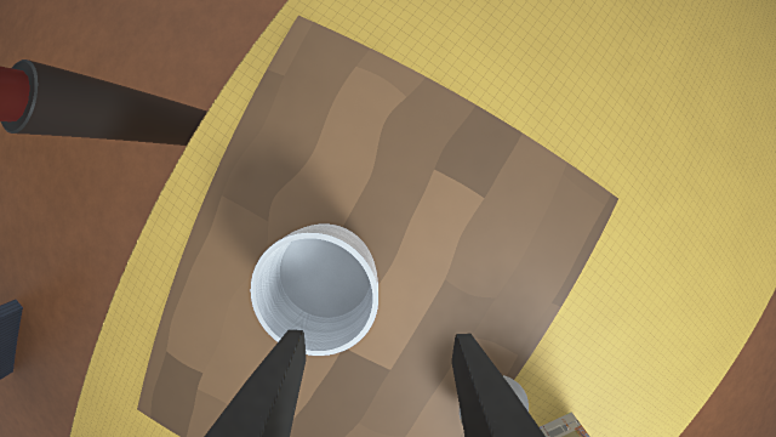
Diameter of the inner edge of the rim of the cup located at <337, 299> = 8.7 centimeters
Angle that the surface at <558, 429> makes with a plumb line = 0°
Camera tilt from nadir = 7°
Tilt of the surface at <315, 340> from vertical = 1°
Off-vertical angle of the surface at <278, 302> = 3°
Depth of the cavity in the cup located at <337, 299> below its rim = 6.2 centimeters
